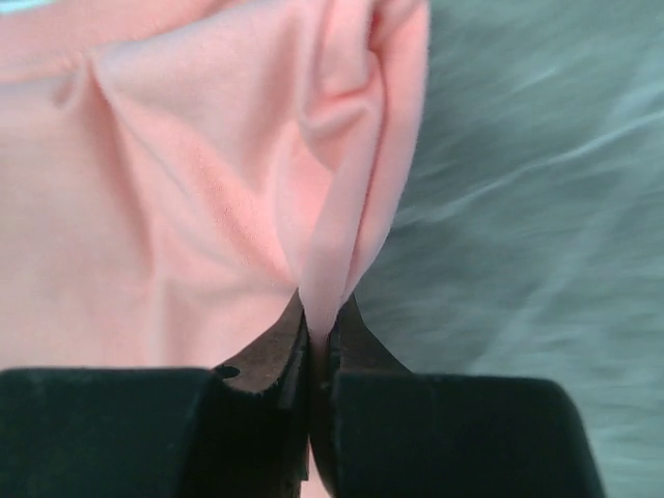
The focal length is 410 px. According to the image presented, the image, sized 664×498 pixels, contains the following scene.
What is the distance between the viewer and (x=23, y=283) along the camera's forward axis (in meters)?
0.18

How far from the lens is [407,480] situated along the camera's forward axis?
29mm

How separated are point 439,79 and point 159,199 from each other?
121 mm

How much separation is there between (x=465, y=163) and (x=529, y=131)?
0.03 m

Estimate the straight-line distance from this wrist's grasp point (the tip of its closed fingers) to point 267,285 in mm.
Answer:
28

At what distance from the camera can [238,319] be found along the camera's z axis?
174mm

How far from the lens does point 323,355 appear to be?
94mm

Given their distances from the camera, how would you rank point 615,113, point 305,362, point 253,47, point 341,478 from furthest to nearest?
point 615,113 > point 253,47 > point 305,362 > point 341,478

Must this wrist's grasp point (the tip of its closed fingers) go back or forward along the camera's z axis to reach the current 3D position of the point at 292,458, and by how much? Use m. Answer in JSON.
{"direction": "back", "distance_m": 0.083}

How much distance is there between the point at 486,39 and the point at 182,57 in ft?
0.36

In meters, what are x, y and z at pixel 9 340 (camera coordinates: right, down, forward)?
(-0.158, 0.045, 0.193)

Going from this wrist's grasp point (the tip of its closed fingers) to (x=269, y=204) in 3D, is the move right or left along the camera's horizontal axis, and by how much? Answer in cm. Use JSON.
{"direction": "left", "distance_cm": 2.2}

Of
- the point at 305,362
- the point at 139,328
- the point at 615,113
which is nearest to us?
the point at 305,362

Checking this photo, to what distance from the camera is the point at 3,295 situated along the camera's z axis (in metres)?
0.19

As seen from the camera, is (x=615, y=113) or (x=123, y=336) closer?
(x=615, y=113)

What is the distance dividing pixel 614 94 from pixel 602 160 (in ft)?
0.08

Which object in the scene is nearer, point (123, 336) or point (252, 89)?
point (252, 89)

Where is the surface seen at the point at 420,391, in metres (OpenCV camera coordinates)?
(0.006, 0.012, 0.033)

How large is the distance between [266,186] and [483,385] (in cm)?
13.3

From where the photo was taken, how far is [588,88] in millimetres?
156

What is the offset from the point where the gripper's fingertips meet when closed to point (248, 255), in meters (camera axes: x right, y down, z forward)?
(-0.031, -0.015, 0.011)

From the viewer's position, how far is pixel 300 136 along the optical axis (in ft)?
0.48

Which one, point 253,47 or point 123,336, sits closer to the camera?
point 253,47

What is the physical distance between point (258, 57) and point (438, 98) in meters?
0.07

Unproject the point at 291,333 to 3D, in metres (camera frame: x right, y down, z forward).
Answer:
(-0.012, 0.021, 0.100)

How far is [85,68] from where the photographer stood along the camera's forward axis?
6.07 inches

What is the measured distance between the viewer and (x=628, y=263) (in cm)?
17.6
